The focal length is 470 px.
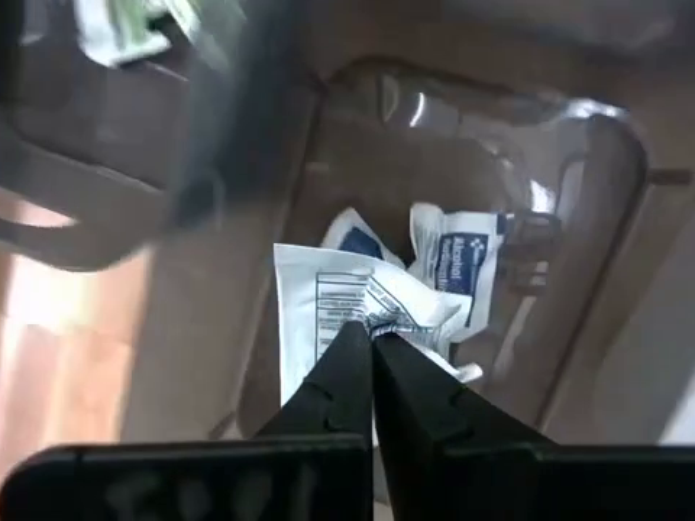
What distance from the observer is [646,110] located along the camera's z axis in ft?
0.524

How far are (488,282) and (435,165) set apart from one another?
4.8cm

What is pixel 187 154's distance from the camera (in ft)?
0.604

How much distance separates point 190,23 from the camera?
0.557ft

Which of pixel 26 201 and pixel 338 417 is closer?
pixel 338 417

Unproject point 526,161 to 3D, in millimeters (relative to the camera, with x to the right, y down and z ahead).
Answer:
(64, -36, 171)

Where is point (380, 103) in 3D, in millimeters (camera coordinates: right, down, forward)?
(12, -58, 174)

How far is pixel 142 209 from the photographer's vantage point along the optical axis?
0.195 meters

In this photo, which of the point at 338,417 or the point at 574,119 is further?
the point at 574,119

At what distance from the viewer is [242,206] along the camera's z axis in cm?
18.6

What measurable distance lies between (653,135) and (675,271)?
0.158ft

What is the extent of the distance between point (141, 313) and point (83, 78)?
10.2cm

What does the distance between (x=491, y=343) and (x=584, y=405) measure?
0.139 feet

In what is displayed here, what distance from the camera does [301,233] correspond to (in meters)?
0.187

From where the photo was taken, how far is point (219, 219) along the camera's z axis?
18.9cm

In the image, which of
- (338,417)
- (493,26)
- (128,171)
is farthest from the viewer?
(128,171)

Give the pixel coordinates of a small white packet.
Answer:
[319, 320]

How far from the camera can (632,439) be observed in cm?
18.1
